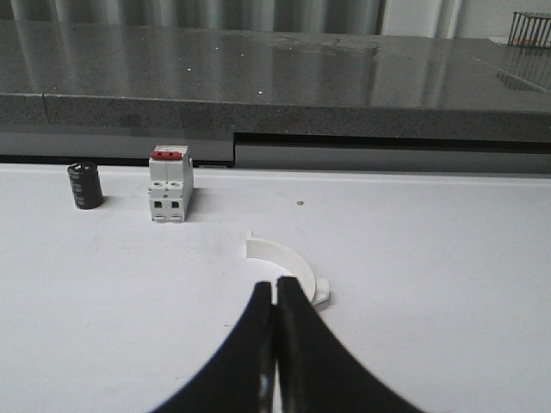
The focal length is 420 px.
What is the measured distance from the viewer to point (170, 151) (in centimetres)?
45.6

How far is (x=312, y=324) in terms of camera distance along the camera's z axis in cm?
8.7

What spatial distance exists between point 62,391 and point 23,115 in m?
0.375

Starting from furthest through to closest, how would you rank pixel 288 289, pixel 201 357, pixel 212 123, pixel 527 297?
pixel 212 123 → pixel 527 297 → pixel 201 357 → pixel 288 289

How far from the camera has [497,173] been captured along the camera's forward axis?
0.604m

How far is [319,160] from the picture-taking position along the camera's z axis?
58.9 cm

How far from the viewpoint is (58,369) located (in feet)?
0.977

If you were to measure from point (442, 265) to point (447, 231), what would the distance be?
6.5 centimetres

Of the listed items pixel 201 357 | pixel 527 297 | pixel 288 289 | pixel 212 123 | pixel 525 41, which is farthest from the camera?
pixel 525 41

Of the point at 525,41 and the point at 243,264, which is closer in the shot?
the point at 243,264

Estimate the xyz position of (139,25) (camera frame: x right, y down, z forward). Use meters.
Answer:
(-0.319, -0.411, 1.026)

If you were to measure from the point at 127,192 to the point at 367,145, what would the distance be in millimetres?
320

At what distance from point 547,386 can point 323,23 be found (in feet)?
3.058

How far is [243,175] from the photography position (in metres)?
0.567

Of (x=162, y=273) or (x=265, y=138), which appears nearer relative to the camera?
(x=162, y=273)

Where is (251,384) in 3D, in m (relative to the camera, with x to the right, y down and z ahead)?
(-0.003, 0.030, 0.068)

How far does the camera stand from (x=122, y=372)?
29.8 centimetres

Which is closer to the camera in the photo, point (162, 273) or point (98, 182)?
point (162, 273)

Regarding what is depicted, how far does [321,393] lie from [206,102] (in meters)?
0.491

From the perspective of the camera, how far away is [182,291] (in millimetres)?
370

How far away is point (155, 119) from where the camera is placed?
1.747ft

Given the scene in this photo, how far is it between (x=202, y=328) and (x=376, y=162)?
0.360 meters

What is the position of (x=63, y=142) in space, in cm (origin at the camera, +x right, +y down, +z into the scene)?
(-27.8, -7.2, 56.7)
